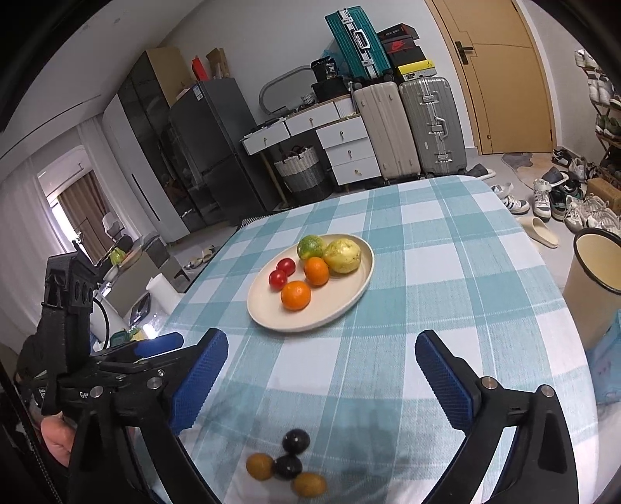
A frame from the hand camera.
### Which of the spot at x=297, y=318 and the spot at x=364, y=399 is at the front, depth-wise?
the spot at x=364, y=399

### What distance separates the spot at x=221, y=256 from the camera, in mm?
601 mm

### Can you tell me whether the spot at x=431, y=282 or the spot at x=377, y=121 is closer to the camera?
the spot at x=431, y=282

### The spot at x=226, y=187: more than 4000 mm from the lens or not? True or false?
false

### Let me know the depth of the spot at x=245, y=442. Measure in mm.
195 mm

